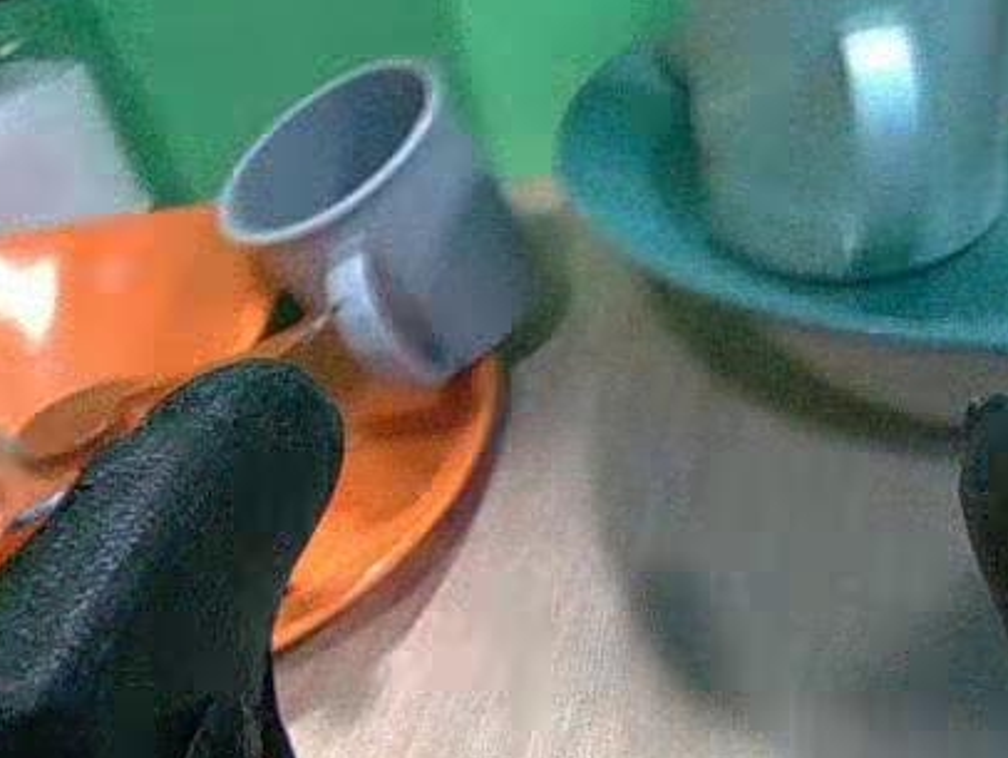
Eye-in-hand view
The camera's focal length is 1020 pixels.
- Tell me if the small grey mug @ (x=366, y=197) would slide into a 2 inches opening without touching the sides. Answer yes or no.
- No
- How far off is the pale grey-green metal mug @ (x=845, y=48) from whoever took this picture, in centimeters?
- Approximately 19.3 centimeters
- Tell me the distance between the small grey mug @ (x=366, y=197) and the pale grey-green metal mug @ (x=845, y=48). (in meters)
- Approximately 0.132 meters
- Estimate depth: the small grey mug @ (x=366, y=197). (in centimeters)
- Approximately 26.9 centimeters
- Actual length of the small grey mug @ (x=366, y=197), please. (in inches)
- Approximately 4.0 inches
